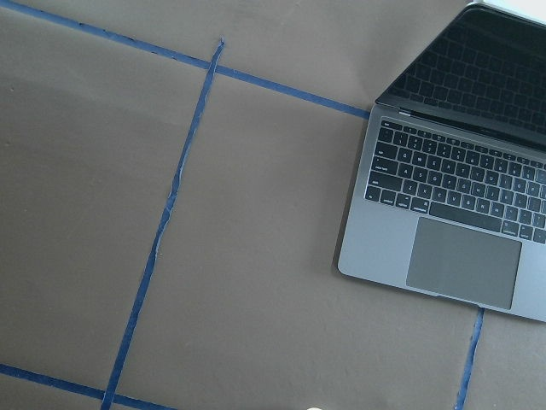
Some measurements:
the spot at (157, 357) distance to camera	44.7 cm
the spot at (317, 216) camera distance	47.9 cm
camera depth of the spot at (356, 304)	47.3 cm
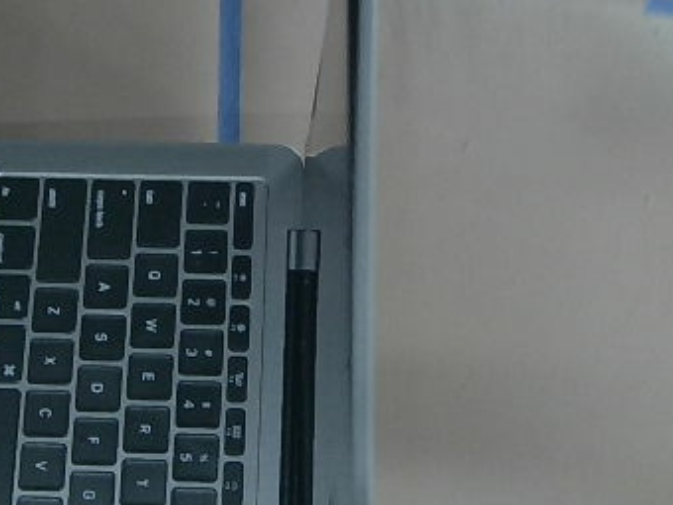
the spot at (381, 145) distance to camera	41.4 cm
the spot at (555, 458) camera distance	41.7 cm
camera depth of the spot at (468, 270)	41.7 cm
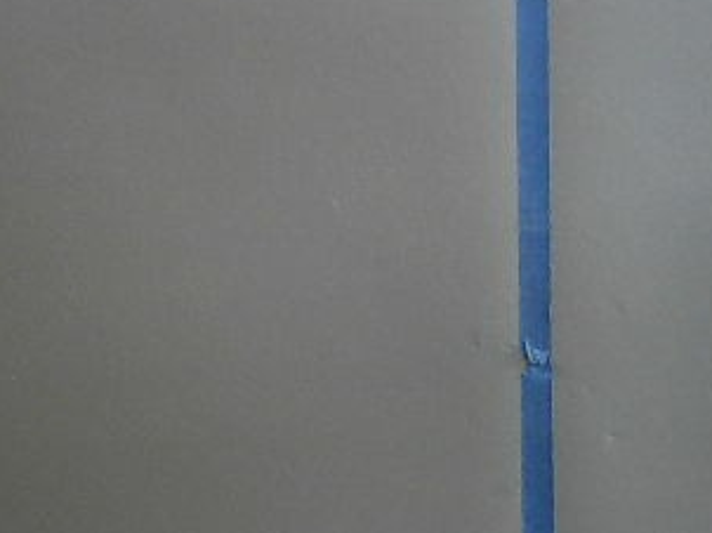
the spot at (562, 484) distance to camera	35.4 cm
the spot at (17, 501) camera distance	34.2 cm
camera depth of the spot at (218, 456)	34.6 cm
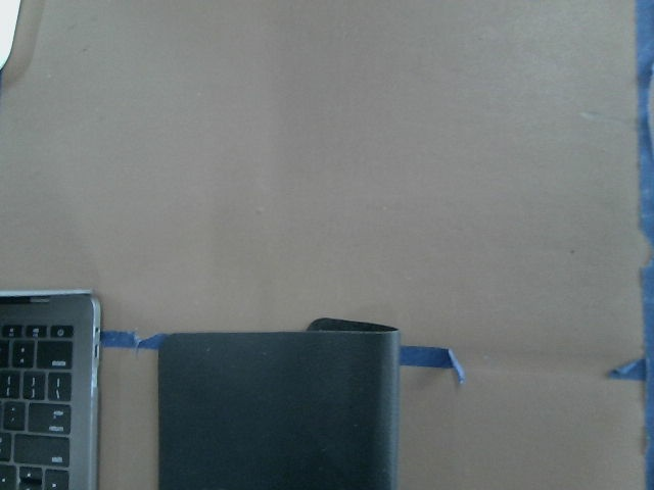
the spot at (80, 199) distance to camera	30.1 cm
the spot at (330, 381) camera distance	23.7 cm
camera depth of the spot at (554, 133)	23.1 cm
